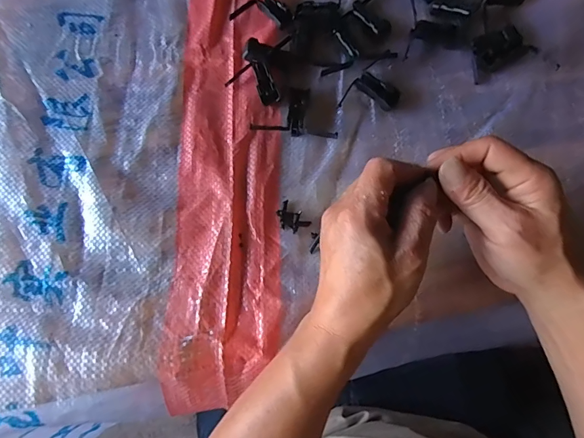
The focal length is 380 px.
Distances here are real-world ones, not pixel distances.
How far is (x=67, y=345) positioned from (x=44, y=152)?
183mm

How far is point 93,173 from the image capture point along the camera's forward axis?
13.91 inches

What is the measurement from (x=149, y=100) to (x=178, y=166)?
79 millimetres

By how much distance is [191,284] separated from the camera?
32.4 centimetres

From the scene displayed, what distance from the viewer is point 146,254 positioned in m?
0.334

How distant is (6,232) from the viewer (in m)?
0.339

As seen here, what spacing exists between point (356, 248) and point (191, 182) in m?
0.189

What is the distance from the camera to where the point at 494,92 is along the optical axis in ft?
1.255

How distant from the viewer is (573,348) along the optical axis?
261 millimetres

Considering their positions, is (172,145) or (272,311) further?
(172,145)

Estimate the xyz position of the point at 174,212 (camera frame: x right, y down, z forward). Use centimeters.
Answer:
(-10.7, -0.6, 34.6)

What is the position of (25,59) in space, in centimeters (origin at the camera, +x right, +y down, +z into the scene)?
(-27.4, -16.4, 38.9)

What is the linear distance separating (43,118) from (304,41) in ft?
0.892

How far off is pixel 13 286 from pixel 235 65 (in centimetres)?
29.0

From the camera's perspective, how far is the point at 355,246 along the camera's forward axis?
0.758ft

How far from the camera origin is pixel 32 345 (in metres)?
0.308

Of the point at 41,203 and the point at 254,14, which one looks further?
the point at 254,14

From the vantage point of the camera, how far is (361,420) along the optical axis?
407mm

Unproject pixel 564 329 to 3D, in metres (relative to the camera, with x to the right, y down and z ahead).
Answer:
(0.187, 0.076, 0.258)

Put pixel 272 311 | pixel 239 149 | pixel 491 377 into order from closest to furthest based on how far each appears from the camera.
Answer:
pixel 272 311
pixel 239 149
pixel 491 377

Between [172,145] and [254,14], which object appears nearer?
[172,145]

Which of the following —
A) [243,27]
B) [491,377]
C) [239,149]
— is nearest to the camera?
[239,149]

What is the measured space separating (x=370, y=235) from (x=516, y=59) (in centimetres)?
29.0
